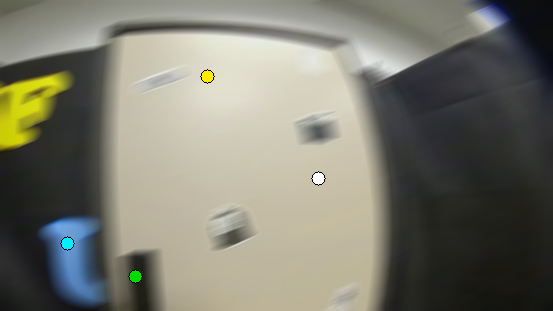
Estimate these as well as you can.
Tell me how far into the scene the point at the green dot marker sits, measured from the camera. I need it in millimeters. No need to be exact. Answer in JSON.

{"result_mm": 221}

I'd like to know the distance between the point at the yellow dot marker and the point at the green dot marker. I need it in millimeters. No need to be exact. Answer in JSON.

{"result_mm": 285}

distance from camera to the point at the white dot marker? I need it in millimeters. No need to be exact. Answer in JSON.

{"result_mm": 327}

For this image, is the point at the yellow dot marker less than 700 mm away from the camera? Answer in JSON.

{"result": true}

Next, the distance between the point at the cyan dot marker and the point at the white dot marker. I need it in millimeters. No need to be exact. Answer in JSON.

{"result_mm": 690}

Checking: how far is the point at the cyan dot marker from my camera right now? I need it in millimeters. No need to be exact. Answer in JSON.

{"result_mm": 536}

